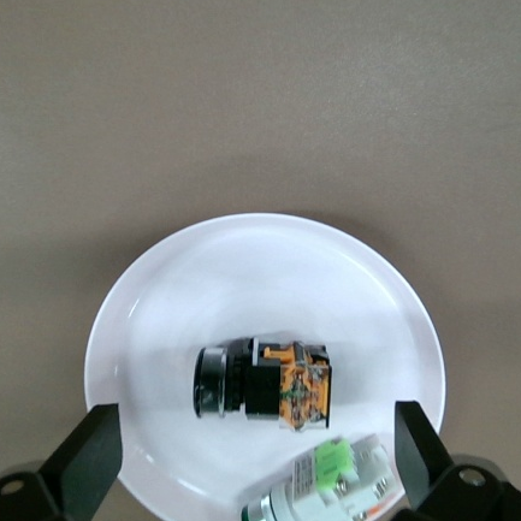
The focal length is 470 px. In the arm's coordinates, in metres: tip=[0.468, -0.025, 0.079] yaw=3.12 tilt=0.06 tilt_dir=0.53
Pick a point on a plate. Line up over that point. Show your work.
Plate: pixel (286, 278)
Where the gripper would land: (274, 330)
Offset right in the image ≈ 0.006 m
Offset up in the image ≈ 0.028 m
Image right, in the arm's axes = (cos(yaw), sin(yaw)) = (cos(3.12), sin(3.12)) = (-1.000, 0.022)
Image up, in the arm's axes = (-sin(yaw), cos(yaw)) = (-0.022, -1.000)
Move = offset right · image right + offset up · image up = 0.006 · (-1.000, 0.022) + 0.028 · (-0.022, -1.000) = (-0.007, -0.028) m
Goal = tip + move = (0.468, -0.025) + (-0.007, -0.028) = (0.461, -0.053) m
Distance to move = √((-0.007)² + (-0.028)²) = 0.029 m
Lined up before moving (within 0.02 m)? 0.029 ≥ 0.02, so no
